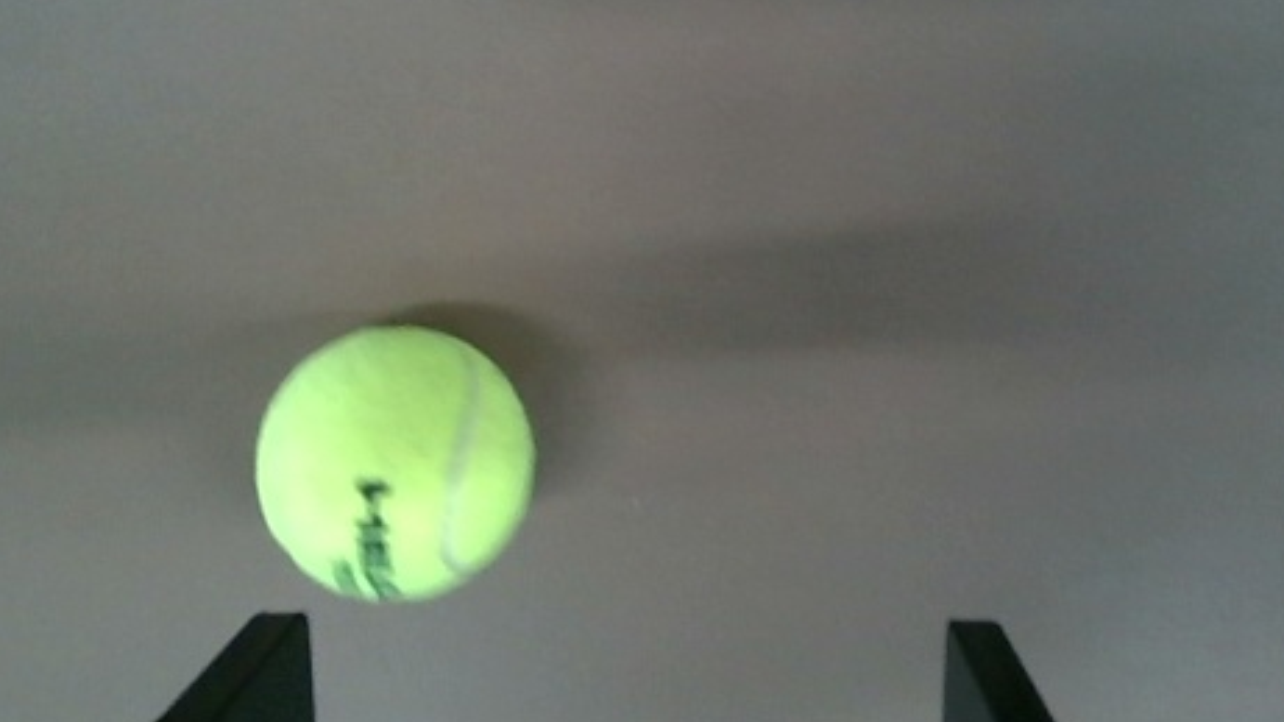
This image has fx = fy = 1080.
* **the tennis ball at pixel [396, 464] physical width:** 6 cm
